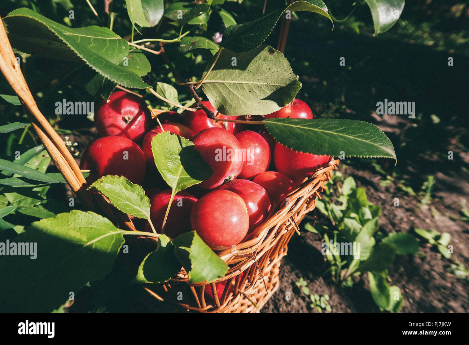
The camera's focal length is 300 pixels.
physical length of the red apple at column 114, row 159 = 0.065 metres
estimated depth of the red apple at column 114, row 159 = 0.305 metres
